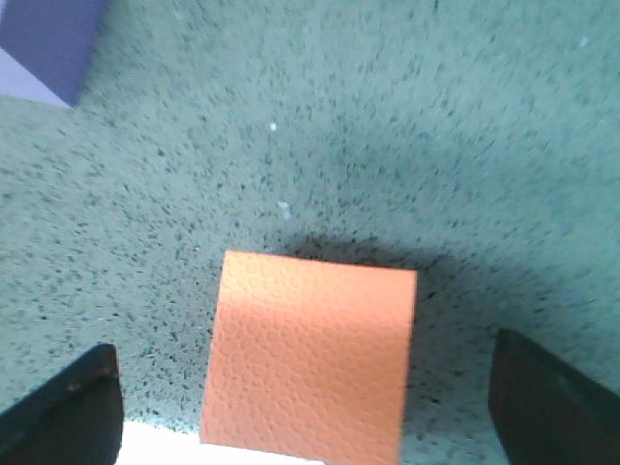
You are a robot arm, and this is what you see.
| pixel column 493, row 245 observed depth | 8.8in |
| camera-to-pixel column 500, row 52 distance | 9.4in |
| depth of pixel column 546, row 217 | 8.8in |
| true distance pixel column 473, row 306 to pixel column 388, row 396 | 3.1in |
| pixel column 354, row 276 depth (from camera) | 6.4in |
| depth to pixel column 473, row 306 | 8.6in |
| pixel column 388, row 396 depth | 6.2in |
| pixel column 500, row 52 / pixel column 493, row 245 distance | 3.4in |
